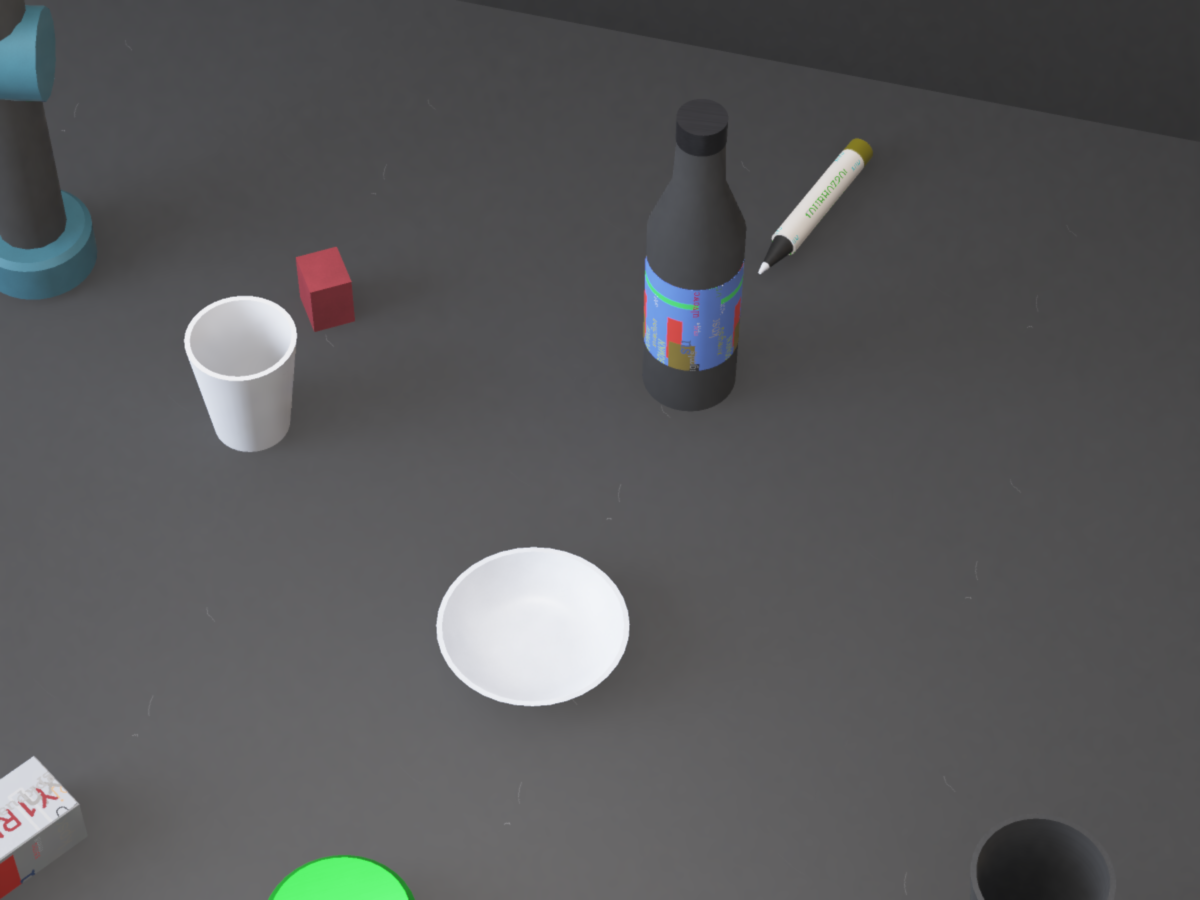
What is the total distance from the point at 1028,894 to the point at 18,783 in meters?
0.560

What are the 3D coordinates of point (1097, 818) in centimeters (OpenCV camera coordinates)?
(28.3, 20.9, 158.3)

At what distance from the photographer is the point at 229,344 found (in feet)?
5.693

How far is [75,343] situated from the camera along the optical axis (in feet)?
5.898

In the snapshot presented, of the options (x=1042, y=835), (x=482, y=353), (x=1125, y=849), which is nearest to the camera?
(x=1042, y=835)

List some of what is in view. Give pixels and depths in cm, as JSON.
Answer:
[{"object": "bottle", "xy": [694, 270], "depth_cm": 166.3}, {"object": "bowl", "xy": [532, 626], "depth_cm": 165.8}]

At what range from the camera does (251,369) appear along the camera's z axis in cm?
175.4

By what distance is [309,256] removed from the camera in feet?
5.888

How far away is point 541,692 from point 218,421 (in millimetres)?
275

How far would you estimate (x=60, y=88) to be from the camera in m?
1.943

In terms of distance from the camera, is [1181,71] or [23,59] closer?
[23,59]

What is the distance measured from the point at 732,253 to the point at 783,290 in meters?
0.173

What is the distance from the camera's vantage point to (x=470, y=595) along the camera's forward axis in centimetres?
165.7

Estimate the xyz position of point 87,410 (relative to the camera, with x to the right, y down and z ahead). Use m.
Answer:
(-0.324, -0.025, 1.763)

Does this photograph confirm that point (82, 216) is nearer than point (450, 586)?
No

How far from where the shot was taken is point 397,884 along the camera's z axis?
4.964ft

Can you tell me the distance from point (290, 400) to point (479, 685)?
0.238 metres

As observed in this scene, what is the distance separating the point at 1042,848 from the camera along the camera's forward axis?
4.850 feet
